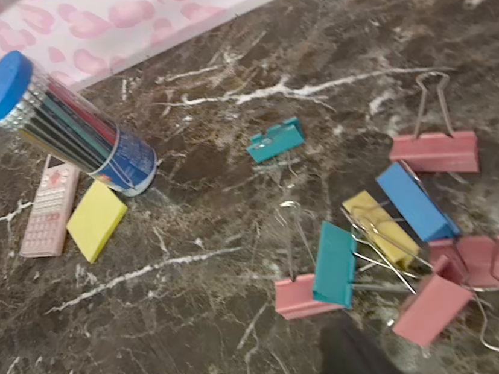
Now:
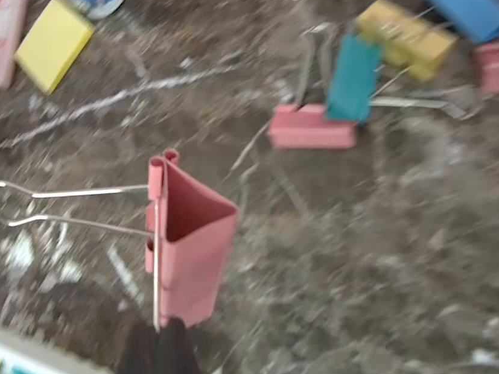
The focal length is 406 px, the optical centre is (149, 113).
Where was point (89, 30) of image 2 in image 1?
[124, 206]
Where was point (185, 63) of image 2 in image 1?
[198, 241]
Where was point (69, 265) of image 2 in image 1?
out of view
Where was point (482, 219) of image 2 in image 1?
out of view
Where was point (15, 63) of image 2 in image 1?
[66, 233]
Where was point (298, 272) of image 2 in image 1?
out of view
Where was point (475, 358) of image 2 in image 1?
out of view
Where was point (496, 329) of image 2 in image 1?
out of view
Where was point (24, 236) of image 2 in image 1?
out of view
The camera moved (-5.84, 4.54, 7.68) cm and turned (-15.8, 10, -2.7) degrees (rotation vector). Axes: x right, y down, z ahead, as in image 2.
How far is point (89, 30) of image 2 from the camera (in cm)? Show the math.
In image 1: (124, 206)
Lens distortion: small, but non-square pixels can throw off triangulation
Depth: about 40.8 cm
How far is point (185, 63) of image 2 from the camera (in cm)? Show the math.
In image 1: (198, 241)
Lens distortion: small, but non-square pixels can throw off triangulation
Depth: about 34.8 cm
